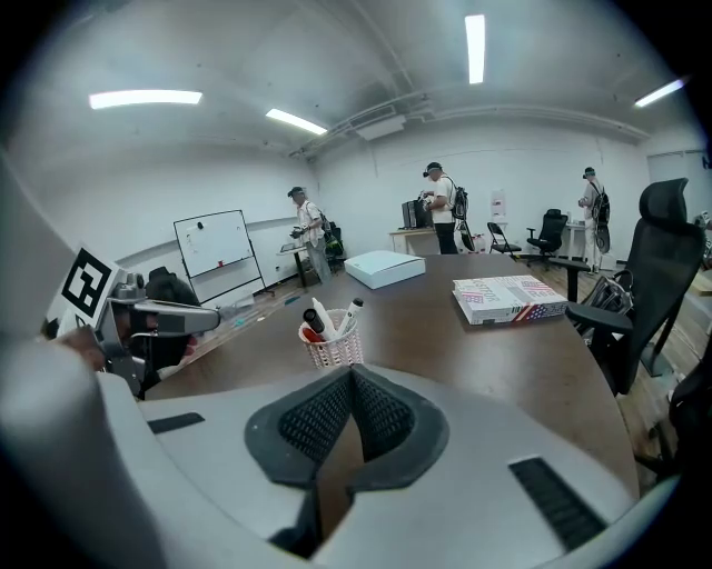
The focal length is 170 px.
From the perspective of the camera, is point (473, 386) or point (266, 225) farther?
point (266, 225)

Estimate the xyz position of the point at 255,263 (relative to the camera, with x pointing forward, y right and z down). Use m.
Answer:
(3.101, -2.001, -0.356)

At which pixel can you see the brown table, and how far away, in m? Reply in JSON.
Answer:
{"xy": [444, 345], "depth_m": 0.280}

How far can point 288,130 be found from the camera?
269.7 centimetres

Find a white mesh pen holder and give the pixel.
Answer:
(333, 353)

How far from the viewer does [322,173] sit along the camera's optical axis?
4314 mm

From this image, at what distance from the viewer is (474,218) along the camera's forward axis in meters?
2.848

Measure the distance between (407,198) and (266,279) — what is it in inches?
141.61

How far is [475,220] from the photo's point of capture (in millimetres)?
2850

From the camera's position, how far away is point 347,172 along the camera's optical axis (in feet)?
12.982

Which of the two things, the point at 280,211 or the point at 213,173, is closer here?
the point at 213,173

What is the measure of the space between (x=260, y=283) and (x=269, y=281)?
0.839 ft

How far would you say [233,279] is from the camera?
2.721 metres

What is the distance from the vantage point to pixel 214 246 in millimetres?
2348

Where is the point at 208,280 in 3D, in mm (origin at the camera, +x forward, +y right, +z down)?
(2349, -2498, -15)

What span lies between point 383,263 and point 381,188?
3755 millimetres

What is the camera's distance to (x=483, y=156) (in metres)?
2.322

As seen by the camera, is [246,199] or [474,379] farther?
[246,199]

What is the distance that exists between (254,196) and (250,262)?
1433 mm
